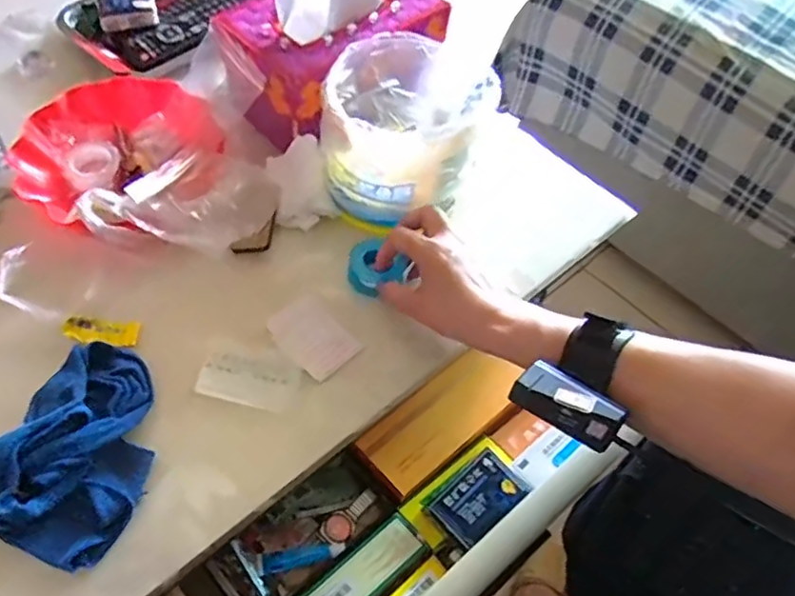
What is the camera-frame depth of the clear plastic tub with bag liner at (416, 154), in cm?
55.6
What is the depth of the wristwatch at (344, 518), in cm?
64.3
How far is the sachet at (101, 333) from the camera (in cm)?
50.8
